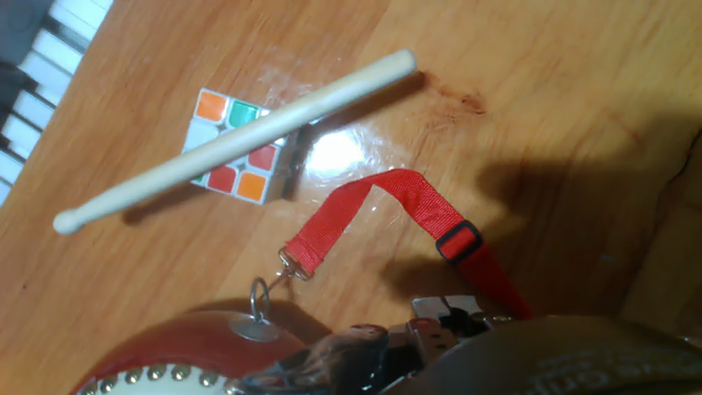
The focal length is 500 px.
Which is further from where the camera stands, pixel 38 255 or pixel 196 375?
pixel 38 255

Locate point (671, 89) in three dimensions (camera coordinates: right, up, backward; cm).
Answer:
(20.4, 7.2, -32.3)

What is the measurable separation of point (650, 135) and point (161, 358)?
0.325 meters

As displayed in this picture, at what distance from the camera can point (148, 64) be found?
13.59 inches

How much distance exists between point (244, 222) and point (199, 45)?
0.125 m

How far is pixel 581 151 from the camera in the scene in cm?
33.0

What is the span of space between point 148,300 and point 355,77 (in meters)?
0.222

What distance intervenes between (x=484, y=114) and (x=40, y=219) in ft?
1.058

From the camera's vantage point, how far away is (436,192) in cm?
33.5

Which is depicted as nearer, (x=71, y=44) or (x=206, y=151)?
(x=206, y=151)

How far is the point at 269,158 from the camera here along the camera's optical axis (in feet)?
0.943

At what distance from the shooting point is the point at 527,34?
1.073ft

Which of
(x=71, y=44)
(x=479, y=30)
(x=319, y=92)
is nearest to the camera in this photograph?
(x=319, y=92)

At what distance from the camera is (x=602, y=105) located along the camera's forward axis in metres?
0.327

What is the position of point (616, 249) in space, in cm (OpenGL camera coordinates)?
(17.2, -3.2, -33.3)

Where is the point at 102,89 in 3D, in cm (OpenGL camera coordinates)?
(-17.9, 7.8, -34.9)

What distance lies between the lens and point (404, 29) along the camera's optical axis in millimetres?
332

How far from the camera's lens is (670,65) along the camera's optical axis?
32.3 cm

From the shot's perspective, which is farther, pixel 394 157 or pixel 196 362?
pixel 394 157

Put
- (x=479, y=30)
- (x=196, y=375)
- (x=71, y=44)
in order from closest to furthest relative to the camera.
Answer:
(x=196, y=375) < (x=479, y=30) < (x=71, y=44)

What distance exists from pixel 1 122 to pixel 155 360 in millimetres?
230

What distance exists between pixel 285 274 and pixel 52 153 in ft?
0.616

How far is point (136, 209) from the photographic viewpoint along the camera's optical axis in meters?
0.354
